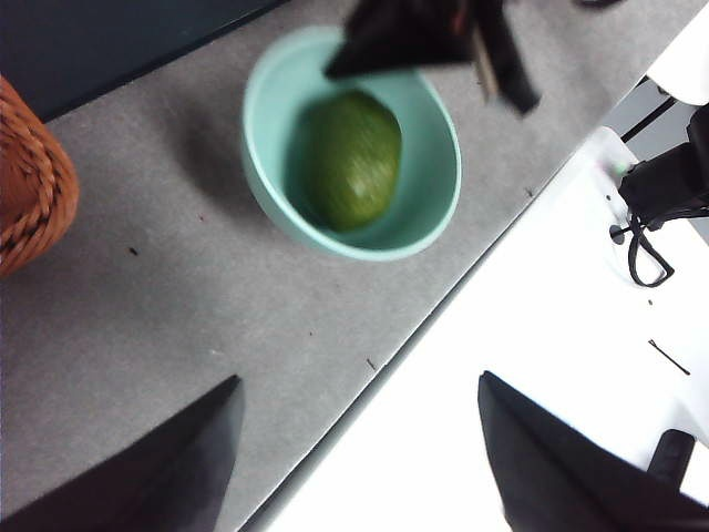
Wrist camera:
**Which way and how far, horizontally and vertically, to line the fingers up with the dark green avocado at x=352, y=161 in cm? Answer in a sentence.**
Getting the TCP in line with the dark green avocado at x=352, y=161 takes 0.6 cm to the left and 2.9 cm up.

**Identify whether the basket at x=33, y=177 is left or right of the gripper in the image. Answer in a sentence.**
From the hand's current position, the basket at x=33, y=177 is to the left.

**Project the fingertip-to-basket at x=33, y=177 vector onto the approach axis: how long is it in cm? Answer in a sentence.**
Only counting the approach direction, the basket at x=33, y=177 is forward of the fingertip plane by 11.1 cm.

**My hand camera: how far up or down to the basket at x=33, y=177 from my aim in cm? Answer in a sentence.**
From the hand camera's perspective, the basket at x=33, y=177 is offset from the gripper centerline by 3.1 cm up.

**how much further does the gripper need to advance to be level with the dark green avocado at x=352, y=161
Give it in cm. Answer in a sentence.**
Looking down the gripper's axis, the fingertips are behind the dark green avocado at x=352, y=161 by 17.1 cm.

